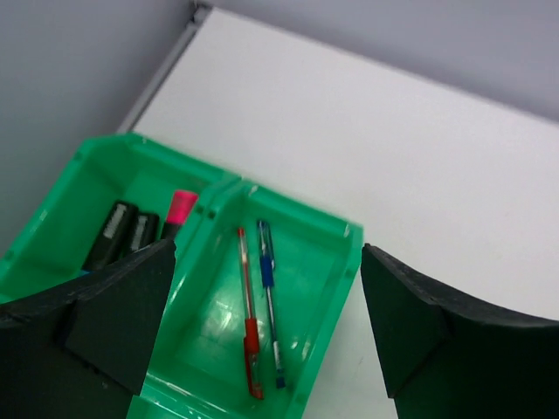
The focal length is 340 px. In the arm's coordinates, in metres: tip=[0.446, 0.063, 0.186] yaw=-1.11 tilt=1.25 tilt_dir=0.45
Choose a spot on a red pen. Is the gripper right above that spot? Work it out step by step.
Red pen: at (251, 327)
Going straight down, the gripper lands at: (267, 300)
Error right in the image ~ -0.014 m
Error up in the image ~ -0.024 m
Image right, in the arm's axes = (cos(yaw), sin(yaw)) = (cos(-1.11), sin(-1.11)) = (0.445, -0.896)
Image up, in the arm's axes = (-sin(yaw), cos(yaw)) = (0.896, 0.445)
Move = error right * image right + error up * image up = -0.014 * (0.445, -0.896) + (-0.024) * (0.896, 0.445) = (-0.028, 0.002) m
New position = tip + move = (0.446, 0.063) + (-0.028, 0.002) = (0.418, 0.065) m
Distance to move = sqrt((-0.028)**2 + 0.002**2) = 0.028 m
Lined up (within 0.02 m)? 0.028 >= 0.02, so no
